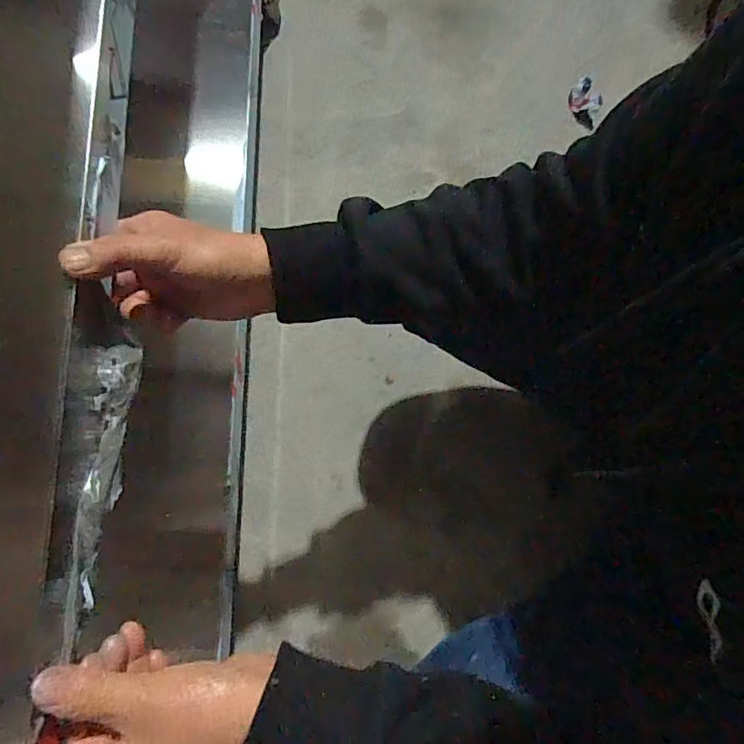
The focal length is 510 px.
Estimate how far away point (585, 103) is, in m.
0.80
